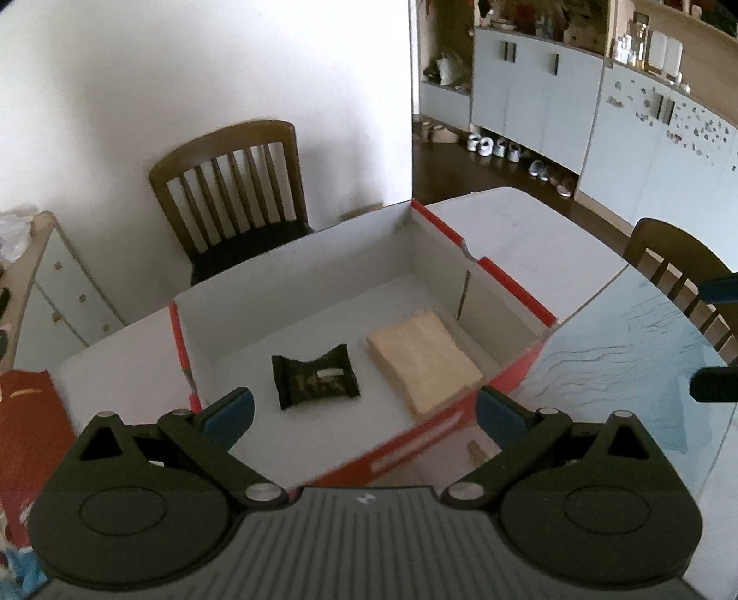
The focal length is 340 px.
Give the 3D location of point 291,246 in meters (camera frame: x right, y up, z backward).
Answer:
(-0.071, 0.059, -0.329)

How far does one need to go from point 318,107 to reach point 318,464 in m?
1.051

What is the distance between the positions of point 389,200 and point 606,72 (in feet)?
4.803

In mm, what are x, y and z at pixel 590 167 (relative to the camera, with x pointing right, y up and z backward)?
(1361, 835, -1629)

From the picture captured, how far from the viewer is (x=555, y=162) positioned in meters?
1.959

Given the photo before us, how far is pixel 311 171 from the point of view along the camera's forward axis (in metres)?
1.130

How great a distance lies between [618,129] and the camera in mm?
1320

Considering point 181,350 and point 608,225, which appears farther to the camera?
point 608,225

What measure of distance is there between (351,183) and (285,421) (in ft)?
3.613

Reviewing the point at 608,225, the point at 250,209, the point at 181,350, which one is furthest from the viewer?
the point at 608,225

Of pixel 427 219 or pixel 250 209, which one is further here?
pixel 250 209

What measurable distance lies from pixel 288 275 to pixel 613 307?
1.382ft

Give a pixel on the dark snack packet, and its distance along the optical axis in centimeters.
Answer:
[315,376], 32.1 centimeters

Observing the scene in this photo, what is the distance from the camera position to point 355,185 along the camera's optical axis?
127.0cm

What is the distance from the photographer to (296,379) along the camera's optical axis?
320 mm

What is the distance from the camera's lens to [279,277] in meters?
0.344

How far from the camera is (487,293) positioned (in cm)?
31.2

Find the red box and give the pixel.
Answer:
(415, 443)

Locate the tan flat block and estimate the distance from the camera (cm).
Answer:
(427,358), 32.8 cm

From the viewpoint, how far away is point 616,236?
161.1cm
